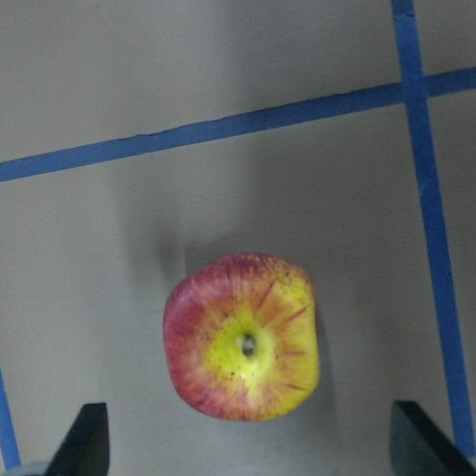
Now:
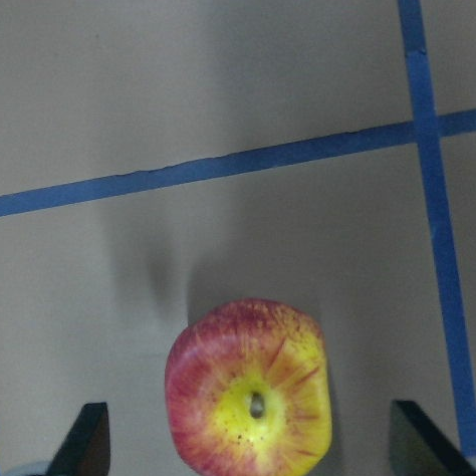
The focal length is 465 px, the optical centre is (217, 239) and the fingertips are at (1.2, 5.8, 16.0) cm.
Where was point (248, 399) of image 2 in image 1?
[241, 339]
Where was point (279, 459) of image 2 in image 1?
[269, 393]
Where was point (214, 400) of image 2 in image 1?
[208, 338]
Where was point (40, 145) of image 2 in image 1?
[46, 111]
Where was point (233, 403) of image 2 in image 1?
[226, 342]
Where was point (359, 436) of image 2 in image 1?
[350, 388]
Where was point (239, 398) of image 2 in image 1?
[232, 338]
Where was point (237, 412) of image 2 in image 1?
[230, 351]
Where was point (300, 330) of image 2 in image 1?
[289, 276]
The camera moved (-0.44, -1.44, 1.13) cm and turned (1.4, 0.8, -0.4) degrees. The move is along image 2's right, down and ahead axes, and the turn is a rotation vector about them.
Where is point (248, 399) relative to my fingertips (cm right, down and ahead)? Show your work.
Same point in image 1: (241, 339)
Lens distortion: small
With the camera's turn undone = (241, 339) rotated by (-1.4, -0.8, 0.4) degrees = (234, 351)
Parallax in y = 351 − 399 = -48 px
Pixels from centre = 351 − 239 = 112 px
Depth = (focal length × move down − pixels from centre × move ahead) / parallax = (465 × (-1.44) − 112 × 1.13) / (-48) = (-669.6 − 126.56) / (-48) = -796.16 / (-48) = 16.6 cm
Right of the camera = (x − centre x) × depth / focal length = (248 − 217) × 16.6 / 465 = 1.1 cm
Down from the camera = (y − centre y) × depth / focal length = (399 − 239) × 16.6 / 465 = 5.7 cm
Offset = (right, down, depth) − fingertips = (1.1, 5.7, 16.6) − (1.2, 5.8, 16.0) = (-0.1, -0.1, 0.6) cm
Between the fingers? maybe
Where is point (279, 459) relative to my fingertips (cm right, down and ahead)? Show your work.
Same point in image 1: (269, 393)
Lens distortion: small
With the camera's turn undone = (269, 393) rotated by (-1.4, -0.8, 0.4) degrees = (262, 406)
Parallax in y = 406 − 459 = -53 px
Pixels from centre = 406 − 239 = 167 px
Depth = (focal length × move down − pixels from centre × move ahead) / parallax = (465 × (-1.44) − 167 × 1.13) / (-53) = (-669.6 − 188.71) / (-53) = -858.31 / (-53) = 16.2 cm
Right of the camera = (x − centre x) × depth / focal length = (279 − 217) × 16.2 / 465 = 2.2 cm
Down from the camera = (y − centre y) × depth / focal length = (459 − 239) × 16.2 / 465 = 7.7 cm
Offset = (right, down, depth) − fingertips = (2.2, 7.7, 16.2) − (1.2, 5.8, 16.0) = (1.0, 1.9, 0.2) cm
Between the fingers? no
